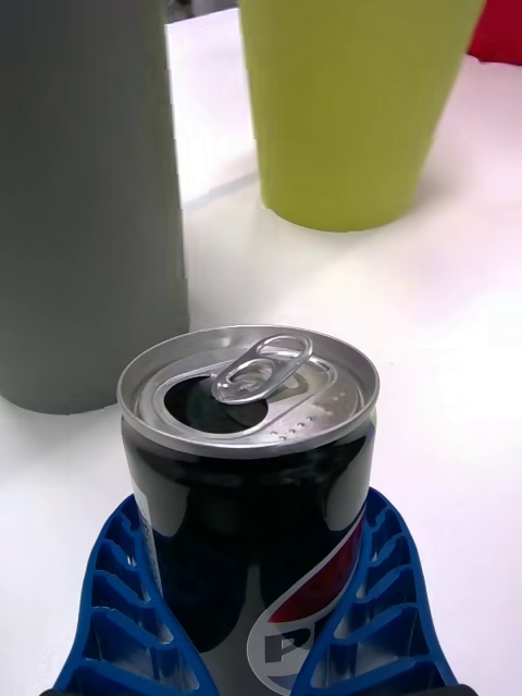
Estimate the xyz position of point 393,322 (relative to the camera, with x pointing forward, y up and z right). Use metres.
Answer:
(0.330, 0.021, 0.103)

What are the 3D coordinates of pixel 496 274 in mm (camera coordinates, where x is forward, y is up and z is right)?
(360, 64, 201)

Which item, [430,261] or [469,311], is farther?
[430,261]

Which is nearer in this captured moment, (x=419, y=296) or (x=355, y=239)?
(x=419, y=296)

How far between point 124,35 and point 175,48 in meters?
0.758

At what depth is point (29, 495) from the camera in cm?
25.1

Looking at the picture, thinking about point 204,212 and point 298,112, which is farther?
point 204,212

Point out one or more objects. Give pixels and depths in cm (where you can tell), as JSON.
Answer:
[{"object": "can", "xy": [250, 477]}, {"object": "green bin", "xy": [336, 108], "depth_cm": 31.5}, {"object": "gray bin", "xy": [87, 196], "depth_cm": 18.3}]

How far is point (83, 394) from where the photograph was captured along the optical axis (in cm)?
27.3

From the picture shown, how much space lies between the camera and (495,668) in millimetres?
192

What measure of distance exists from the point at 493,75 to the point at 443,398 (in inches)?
24.63

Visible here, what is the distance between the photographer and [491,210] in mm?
419

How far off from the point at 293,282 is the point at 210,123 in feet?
1.080

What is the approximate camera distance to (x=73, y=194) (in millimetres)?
181

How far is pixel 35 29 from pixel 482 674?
1.020ft

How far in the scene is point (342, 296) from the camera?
350 mm

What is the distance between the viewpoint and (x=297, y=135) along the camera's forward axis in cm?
34.3

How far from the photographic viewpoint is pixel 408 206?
0.422 meters
